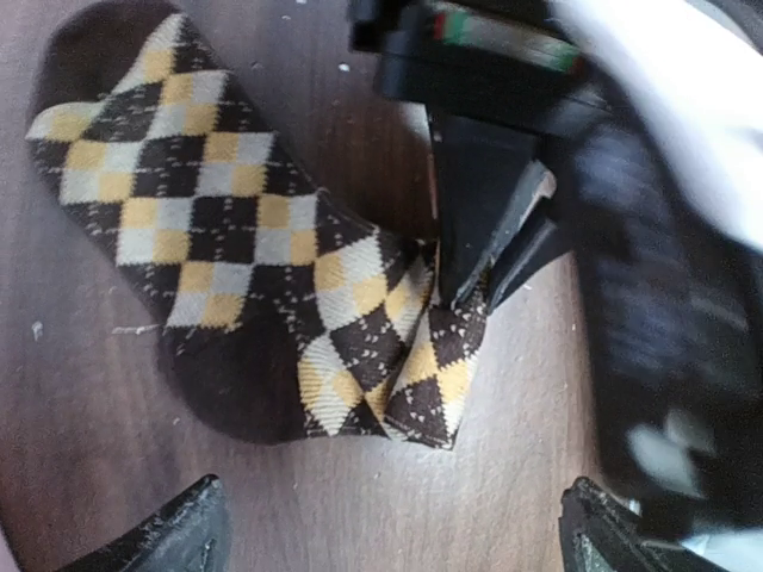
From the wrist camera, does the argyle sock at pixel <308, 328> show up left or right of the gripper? left
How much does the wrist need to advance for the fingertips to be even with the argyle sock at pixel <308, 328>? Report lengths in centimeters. about 5.9 centimeters
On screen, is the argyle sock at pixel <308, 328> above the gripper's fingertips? yes
